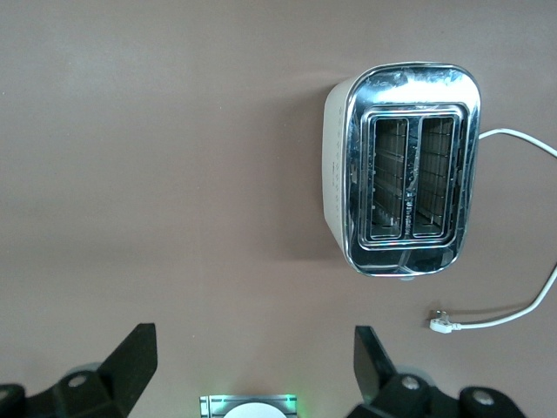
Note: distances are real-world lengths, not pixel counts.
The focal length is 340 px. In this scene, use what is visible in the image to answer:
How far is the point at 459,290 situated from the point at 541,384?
306 millimetres

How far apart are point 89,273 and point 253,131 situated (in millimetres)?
386

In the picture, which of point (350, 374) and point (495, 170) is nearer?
point (495, 170)

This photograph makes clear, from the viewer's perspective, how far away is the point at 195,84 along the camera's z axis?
1.695ft

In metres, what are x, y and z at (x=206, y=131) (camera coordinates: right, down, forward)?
(-0.118, -0.125, 0.536)

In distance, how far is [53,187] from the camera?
55.2cm

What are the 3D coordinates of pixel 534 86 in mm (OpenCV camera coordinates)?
(407, -199, 535)

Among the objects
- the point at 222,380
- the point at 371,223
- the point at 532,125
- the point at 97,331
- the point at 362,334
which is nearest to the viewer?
the point at 362,334

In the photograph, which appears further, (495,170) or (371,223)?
(495,170)

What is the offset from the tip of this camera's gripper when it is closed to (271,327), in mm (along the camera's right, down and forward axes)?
(-6, 163, 476)

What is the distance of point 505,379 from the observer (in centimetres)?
69.4

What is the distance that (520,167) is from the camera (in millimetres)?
570

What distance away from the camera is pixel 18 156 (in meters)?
0.54

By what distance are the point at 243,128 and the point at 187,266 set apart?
260 millimetres

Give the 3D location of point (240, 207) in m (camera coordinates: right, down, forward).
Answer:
(-0.068, -0.005, 0.573)

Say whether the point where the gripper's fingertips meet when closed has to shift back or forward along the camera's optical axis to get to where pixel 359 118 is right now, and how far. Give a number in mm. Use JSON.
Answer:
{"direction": "forward", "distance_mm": 200}

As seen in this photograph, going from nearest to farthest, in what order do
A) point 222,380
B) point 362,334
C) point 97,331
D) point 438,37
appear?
point 362,334 < point 438,37 < point 97,331 < point 222,380

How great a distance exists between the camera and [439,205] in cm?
41.2

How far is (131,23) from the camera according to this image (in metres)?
0.49

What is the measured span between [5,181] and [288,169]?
0.46m

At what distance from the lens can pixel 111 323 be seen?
625mm

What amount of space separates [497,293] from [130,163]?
70.3 centimetres

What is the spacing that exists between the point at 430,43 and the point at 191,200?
0.45m

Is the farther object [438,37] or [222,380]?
[222,380]

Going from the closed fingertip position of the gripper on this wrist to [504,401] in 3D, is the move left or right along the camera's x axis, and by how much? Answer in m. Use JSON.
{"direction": "right", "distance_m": 0.074}

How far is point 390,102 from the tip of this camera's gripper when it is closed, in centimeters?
29.2

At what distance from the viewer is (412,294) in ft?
2.07
